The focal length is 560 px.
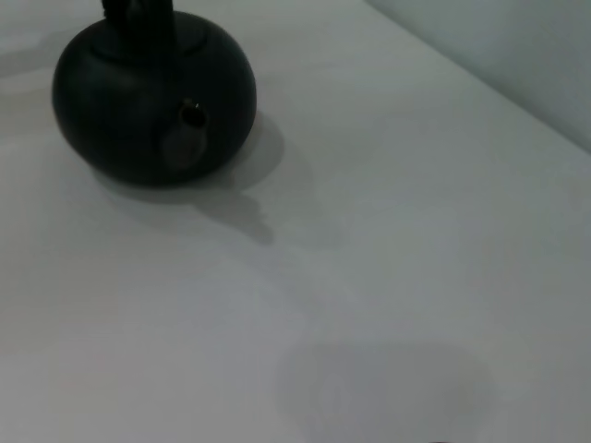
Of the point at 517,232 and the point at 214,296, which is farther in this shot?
the point at 517,232

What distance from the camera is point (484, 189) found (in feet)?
1.21

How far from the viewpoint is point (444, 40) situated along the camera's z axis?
0.50 m

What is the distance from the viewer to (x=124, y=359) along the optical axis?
268 mm

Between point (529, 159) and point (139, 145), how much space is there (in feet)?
0.86

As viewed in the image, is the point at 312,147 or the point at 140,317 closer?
the point at 140,317

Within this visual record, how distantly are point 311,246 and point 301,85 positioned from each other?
18.5 cm

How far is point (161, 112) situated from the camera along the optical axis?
307 millimetres

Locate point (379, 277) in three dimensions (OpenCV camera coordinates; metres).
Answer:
(0.043, 0.030, 0.310)

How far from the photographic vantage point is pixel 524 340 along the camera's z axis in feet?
0.93

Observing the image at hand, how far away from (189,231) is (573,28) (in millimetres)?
293

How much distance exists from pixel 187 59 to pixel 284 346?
169mm

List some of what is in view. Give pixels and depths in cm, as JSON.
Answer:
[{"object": "pale wall", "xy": [518, 55], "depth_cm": 43.4}, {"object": "teapot", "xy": [152, 101], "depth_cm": 30.7}]

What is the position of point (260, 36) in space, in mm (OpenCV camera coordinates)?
(-38, -174, 522)

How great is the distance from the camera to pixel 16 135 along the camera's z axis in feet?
1.30

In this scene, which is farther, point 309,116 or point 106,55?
point 309,116

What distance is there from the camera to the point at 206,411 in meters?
0.25

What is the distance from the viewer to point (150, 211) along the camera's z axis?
1.128 feet
